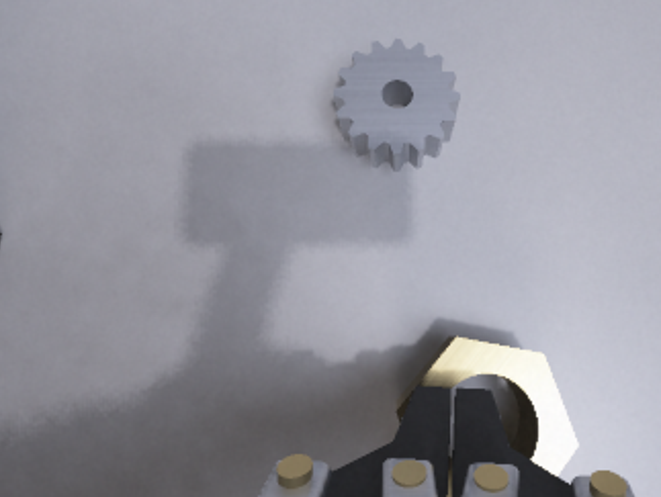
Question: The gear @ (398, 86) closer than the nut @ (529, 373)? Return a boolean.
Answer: False

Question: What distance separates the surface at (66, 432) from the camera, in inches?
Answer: 5.1

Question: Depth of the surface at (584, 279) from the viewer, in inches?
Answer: 4.6

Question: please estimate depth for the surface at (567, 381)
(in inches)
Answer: 4.5

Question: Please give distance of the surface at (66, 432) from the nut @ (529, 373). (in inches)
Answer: 3.9

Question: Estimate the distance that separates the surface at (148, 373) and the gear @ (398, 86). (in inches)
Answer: 3.4

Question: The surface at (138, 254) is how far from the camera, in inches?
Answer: 5.2

